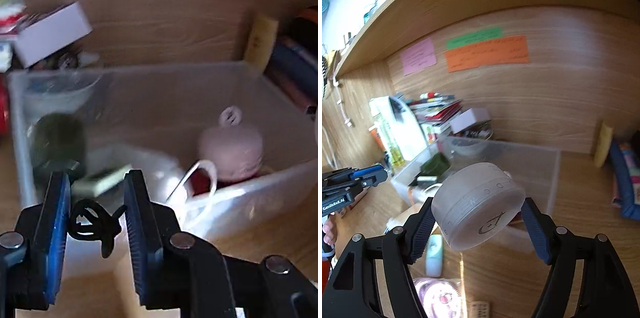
Which of the pink round gadget at pixel (235,142) and the point at (187,1) is the camera farther from? Format: JSON
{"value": "point at (187,1)"}
How far would I have to move to get from the point at (44,59) to the pink round gadget at pixel (235,142) in a straight line in mm? Format: JSON
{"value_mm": 193}
How far away from the viewer does the point at (217,147) sit in mm? Format: JSON
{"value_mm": 269}
How far does the camera sit from the point at (198,129) in mm? Format: JSON
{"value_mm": 358}
What's the 3D distance the point at (187,1) to the point at (279,181) in mm? Format: JSON
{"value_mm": 283}
What depth would a depth sensor at the camera report for the point at (6,98) in mm? Format: JSON
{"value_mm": 252}
Please report the distance between the lens and the point at (279,181). Answer in mm. Format: JSON
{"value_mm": 217}
What's the z-distance of the point at (44,59) from the camera in mm? Format: JSON
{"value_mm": 276}
